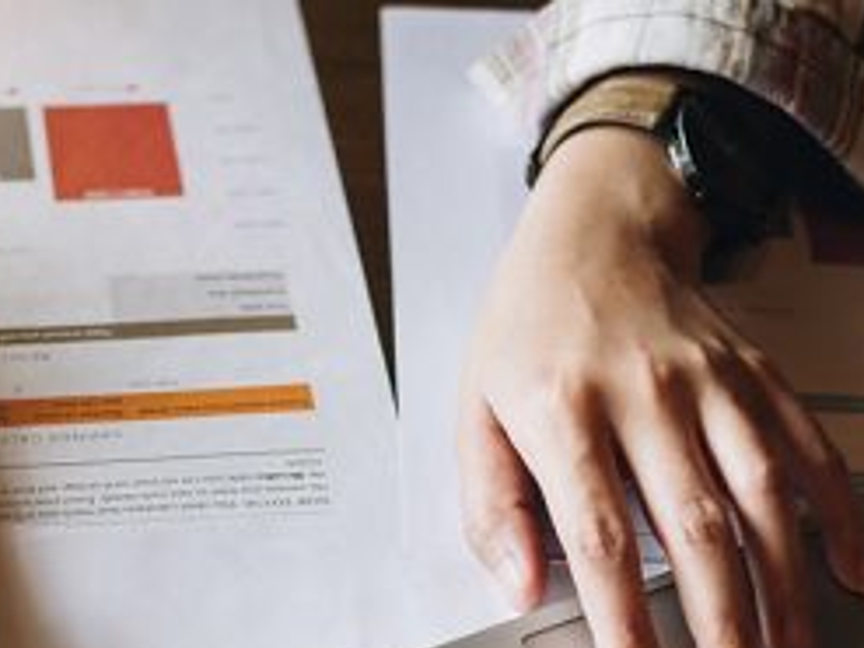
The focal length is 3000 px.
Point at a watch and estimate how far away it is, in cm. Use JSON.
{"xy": [690, 148], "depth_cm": 85.1}
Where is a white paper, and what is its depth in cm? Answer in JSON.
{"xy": [792, 302], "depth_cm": 85.9}
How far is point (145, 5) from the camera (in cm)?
91.5
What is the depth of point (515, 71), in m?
0.897
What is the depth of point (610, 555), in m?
0.754
